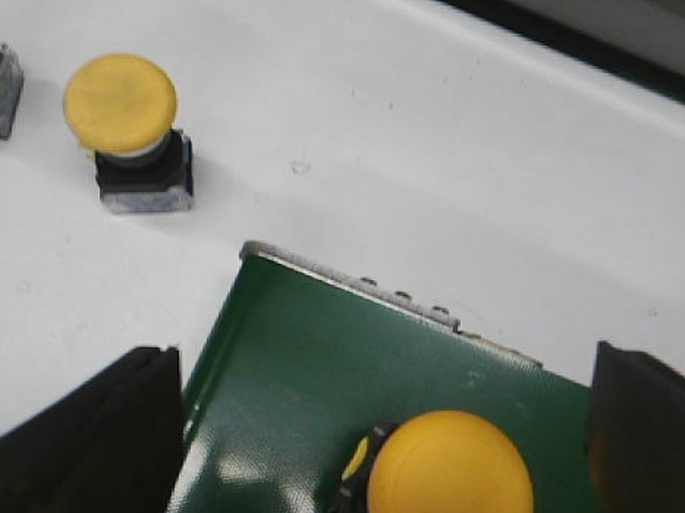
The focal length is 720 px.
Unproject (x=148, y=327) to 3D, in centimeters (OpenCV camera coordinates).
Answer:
(-8.1, 3.0, 30.9)

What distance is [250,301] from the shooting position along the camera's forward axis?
247 mm

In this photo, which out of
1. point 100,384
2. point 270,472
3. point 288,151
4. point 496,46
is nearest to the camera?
point 100,384

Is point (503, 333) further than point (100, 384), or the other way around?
point (503, 333)

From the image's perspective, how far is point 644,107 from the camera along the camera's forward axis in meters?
0.367

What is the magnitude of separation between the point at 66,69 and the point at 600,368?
0.983 feet

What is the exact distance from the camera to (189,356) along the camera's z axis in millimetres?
307

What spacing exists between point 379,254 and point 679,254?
0.490 feet

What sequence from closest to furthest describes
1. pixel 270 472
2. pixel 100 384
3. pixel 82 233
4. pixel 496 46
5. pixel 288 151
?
pixel 100 384 → pixel 270 472 → pixel 82 233 → pixel 288 151 → pixel 496 46

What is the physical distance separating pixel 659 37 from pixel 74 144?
283 mm

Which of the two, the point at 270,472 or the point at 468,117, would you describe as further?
the point at 468,117

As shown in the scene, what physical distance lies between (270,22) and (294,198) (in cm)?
9.5

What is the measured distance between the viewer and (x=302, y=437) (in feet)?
0.767

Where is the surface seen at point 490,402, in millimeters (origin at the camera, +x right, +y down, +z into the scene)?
(50, 49, 242)

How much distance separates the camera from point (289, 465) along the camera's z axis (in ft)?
0.758

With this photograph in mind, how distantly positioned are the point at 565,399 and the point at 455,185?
0.131 metres

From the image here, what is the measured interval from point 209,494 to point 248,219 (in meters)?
0.135

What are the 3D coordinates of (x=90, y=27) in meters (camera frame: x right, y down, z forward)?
(-0.119, -0.109, 0.349)

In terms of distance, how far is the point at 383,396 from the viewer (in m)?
0.240

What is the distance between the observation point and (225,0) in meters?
0.361

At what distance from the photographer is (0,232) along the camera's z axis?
31.5 cm

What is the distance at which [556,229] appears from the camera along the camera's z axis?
13.46 inches

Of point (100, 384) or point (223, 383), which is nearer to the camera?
point (100, 384)
